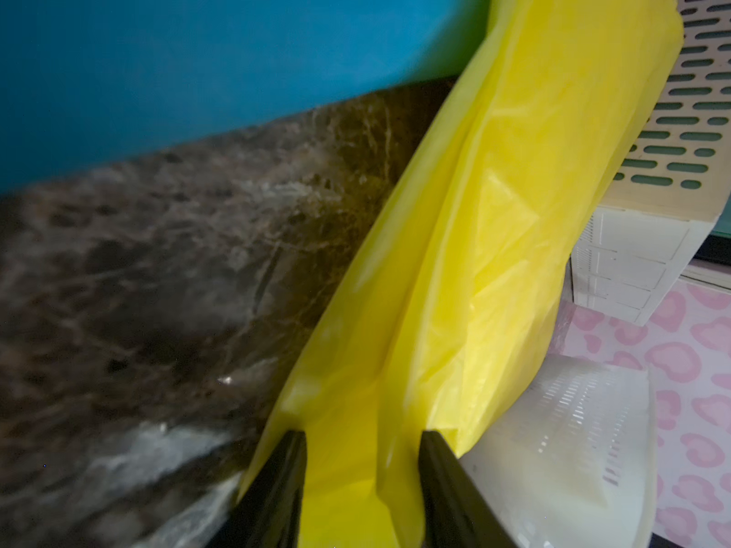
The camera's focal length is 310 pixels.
Q1. How much larger is the depth of the spot at (687, 187) than that of the spot at (274, 381)? [centimeters] Just the number.
A1. 13.4

Q2. How much larger is the depth of the spot at (400, 503) than that of the spot at (195, 296)? [centimeters] Just the number.
A2. 2.2

Q3. Estimate how far the spot at (195, 296) lies from the spot at (390, 380) in the physical scene. [centimeters] Just the number.
A3. 5.6

Q4. Taking 20 centimeters as the threshold, is the spot at (295, 497) beyond it from the camera? Reply YES or NO.
A4. NO

Q5. Could you estimate how far the spot at (304, 343) is from the camera? [centimeters] Just the number.
A5. 8.9

Q6. What's the 3D distance the spot at (274, 381) to the spot at (304, 343)? [centimeters] Just the number.
A6. 1.2

